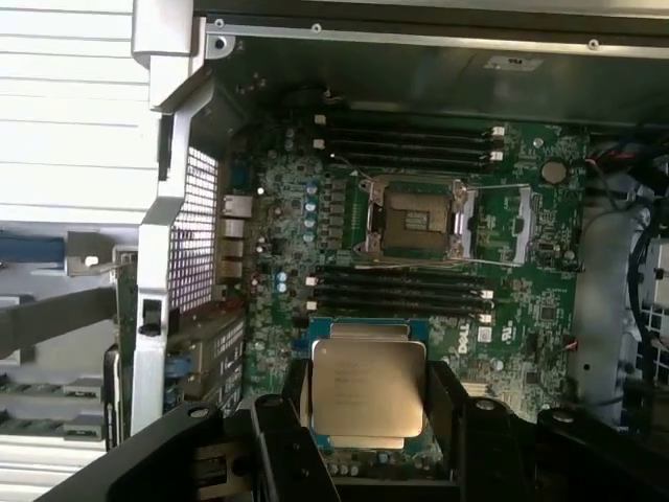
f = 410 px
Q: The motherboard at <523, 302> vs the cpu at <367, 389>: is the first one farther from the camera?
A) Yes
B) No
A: A)
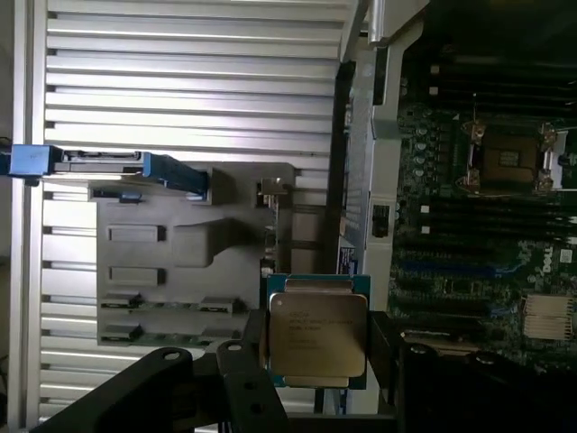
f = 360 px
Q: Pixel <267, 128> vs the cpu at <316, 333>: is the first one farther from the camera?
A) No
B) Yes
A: B)
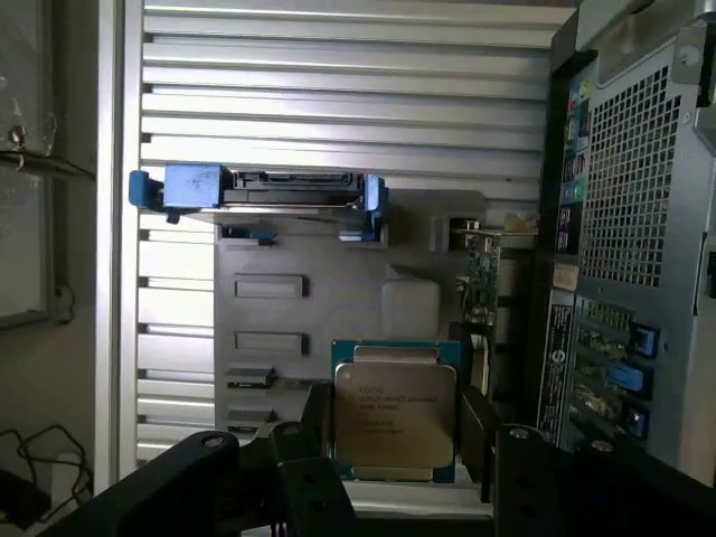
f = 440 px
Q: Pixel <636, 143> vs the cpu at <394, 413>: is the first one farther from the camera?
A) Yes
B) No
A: A)
